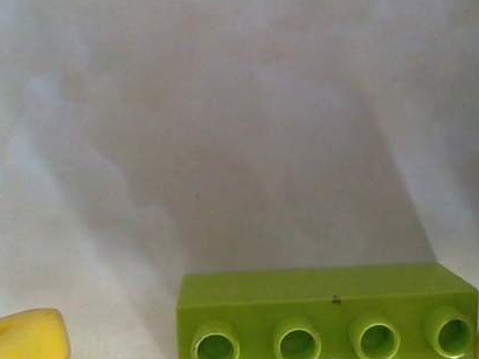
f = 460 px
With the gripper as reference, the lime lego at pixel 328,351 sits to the right.
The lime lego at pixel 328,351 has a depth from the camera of 9.3 cm.
